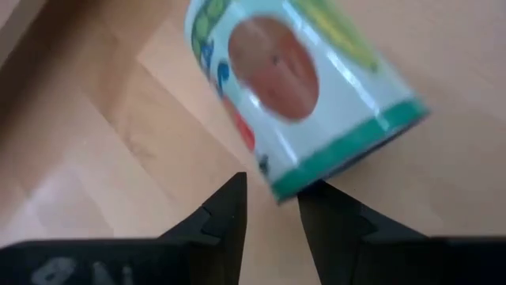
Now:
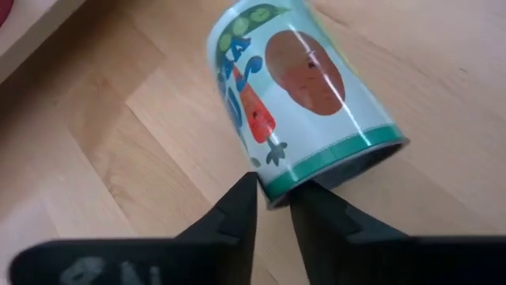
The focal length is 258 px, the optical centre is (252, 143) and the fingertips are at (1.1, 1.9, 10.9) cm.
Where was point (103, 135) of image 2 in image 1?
[119, 96]
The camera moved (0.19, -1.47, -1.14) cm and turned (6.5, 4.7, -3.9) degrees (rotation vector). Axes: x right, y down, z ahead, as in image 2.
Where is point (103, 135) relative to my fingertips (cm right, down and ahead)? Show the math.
Same point in image 1: (119, 96)
Lens distortion: small
With the camera's turn undone = (119, 96) rotated by (-6.5, -4.7, 3.9) degrees = (96, 114)
Disparity in y = 114 - 135 = -21 px
Pixels from centre = 114 - 143 = -29 px
Depth = (focal length * move down - pixels from centre * move ahead) / disparity = (258 * (-1.47) - (-29) * (-1.14)) / (-21) = (-379.26 - 33.06) / (-21) = -412.32 / (-21) = 19.6 cm
Right of the camera ≈ -11.5 cm
Down from the camera ≈ -0.6 cm
Offset = (right, down, depth) - fingertips = (-11.5, -0.6, 19.6) - (1.1, 1.9, 10.9) = (-12.6, -2.5, 8.7) cm
Between the fingers? no
